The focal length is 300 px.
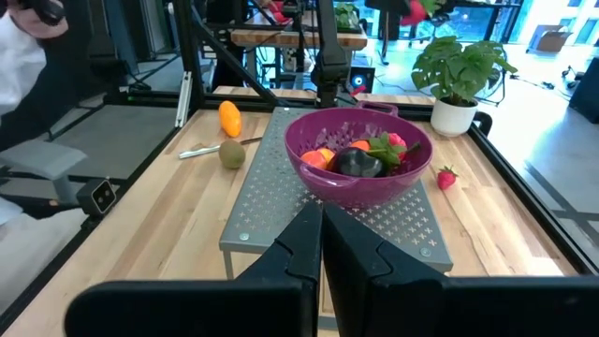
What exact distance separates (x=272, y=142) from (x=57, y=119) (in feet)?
10.427

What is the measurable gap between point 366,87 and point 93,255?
2.441 metres

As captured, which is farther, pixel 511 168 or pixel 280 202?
pixel 511 168

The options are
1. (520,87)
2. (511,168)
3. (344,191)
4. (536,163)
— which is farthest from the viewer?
(520,87)

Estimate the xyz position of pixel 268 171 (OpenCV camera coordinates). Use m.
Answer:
(-0.038, 0.007, 0.385)

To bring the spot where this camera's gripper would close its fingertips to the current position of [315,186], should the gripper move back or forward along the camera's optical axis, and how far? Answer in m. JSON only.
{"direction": "forward", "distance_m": 0.168}

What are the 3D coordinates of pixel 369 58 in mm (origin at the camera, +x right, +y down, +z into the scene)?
(645, -979, 2760)

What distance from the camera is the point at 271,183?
14.32 inches

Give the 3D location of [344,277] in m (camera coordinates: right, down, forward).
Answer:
(0.012, 0.028, 0.076)

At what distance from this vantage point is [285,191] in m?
0.354

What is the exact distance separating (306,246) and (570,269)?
54.4 centimetres

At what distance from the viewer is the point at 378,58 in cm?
416.1

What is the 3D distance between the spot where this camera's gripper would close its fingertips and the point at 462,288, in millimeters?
74

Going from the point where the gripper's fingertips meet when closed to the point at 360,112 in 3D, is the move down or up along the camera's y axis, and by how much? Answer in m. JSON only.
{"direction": "up", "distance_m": 0.085}

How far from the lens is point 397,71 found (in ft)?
12.457

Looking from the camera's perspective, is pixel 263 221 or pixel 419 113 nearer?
pixel 263 221

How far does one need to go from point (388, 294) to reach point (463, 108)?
75.6 centimetres

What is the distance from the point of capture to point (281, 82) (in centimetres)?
315.7

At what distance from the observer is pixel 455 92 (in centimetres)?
64.0

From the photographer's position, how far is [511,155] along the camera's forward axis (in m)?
2.423

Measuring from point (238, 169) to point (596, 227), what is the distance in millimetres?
2205

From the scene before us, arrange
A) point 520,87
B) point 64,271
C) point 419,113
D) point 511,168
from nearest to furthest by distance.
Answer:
point 64,271 → point 511,168 → point 419,113 → point 520,87

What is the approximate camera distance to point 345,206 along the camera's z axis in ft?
0.966

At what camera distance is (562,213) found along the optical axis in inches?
72.65

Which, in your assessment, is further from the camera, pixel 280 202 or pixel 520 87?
pixel 520 87

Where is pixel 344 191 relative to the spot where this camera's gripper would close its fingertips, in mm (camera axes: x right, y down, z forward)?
(30, 3, 155)

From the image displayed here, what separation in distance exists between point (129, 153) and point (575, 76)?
4888mm
